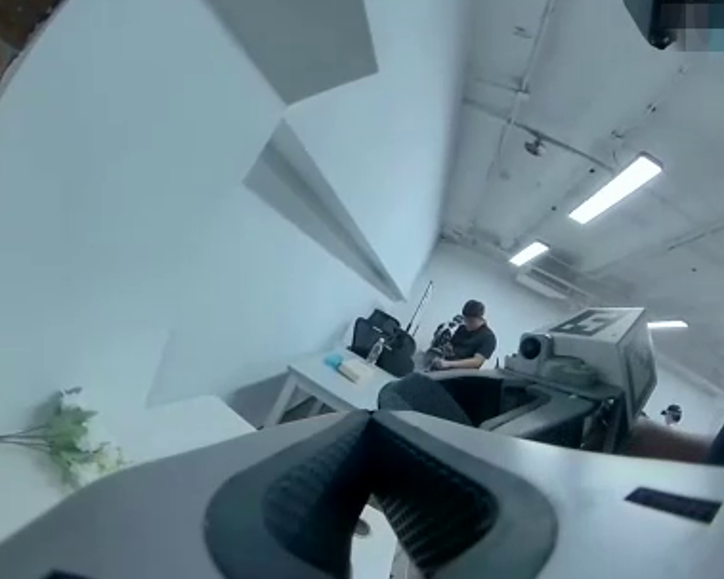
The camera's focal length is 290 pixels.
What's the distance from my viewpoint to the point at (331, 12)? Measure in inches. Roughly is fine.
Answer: 11 inches
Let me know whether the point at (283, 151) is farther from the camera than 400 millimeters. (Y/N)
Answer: Y
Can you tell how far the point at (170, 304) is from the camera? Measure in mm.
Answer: 457 millimeters
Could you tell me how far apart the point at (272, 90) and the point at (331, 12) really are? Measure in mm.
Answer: 155 millimeters
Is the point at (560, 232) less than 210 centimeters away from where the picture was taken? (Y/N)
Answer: N
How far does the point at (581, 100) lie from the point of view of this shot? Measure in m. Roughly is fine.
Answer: 1.39 meters
